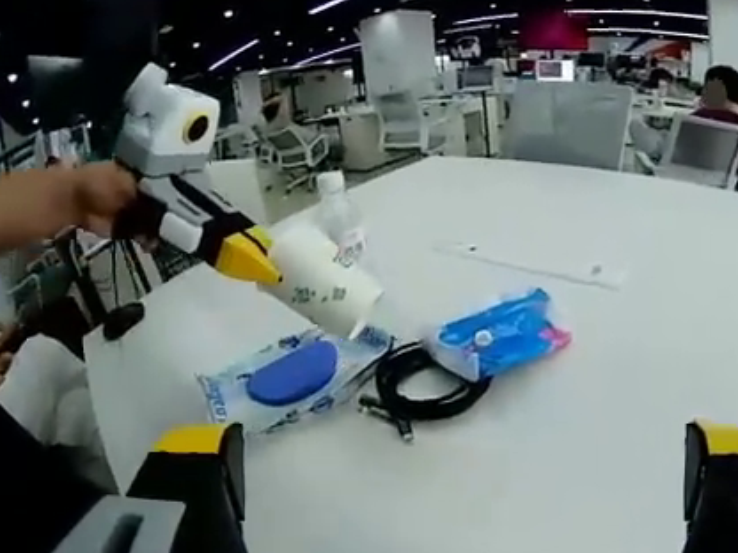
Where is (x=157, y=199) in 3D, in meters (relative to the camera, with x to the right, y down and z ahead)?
(-0.163, -0.054, 0.246)

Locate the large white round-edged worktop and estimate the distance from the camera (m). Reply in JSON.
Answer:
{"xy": [708, 327], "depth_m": 0.303}

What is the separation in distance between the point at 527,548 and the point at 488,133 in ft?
14.194

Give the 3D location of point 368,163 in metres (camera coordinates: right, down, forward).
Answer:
(-0.040, -1.293, 4.225)

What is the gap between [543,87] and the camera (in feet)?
3.503

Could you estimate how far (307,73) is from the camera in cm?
563.0

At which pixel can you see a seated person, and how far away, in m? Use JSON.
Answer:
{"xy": [724, 96], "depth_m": 1.196}

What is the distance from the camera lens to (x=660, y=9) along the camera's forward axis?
335.1 centimetres

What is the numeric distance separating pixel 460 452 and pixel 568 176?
2.759 ft

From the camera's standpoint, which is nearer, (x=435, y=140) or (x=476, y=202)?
(x=476, y=202)

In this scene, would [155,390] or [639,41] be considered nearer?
[155,390]

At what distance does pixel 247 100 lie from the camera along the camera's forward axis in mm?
5716

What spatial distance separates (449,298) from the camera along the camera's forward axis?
1.597 ft

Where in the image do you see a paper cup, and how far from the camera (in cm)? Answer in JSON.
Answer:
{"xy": [329, 282], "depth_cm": 27.3}

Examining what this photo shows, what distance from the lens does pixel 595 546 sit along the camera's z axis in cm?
17.4

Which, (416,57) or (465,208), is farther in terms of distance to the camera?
(416,57)

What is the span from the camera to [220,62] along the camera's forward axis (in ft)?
18.599

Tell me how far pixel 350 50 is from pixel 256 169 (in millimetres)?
4420

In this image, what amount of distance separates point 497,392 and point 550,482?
0.111 meters

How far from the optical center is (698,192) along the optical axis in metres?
0.644
